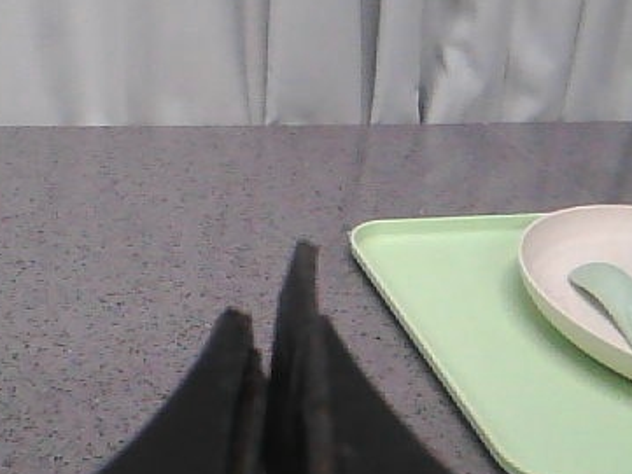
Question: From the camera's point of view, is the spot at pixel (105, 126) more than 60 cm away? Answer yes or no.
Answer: Yes.

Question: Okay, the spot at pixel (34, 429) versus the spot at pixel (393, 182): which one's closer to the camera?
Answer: The spot at pixel (34, 429).

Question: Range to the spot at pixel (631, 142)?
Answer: 87.8 cm.

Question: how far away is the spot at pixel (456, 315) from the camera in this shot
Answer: 52.7 cm.

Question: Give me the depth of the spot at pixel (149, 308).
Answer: 50.8 cm.

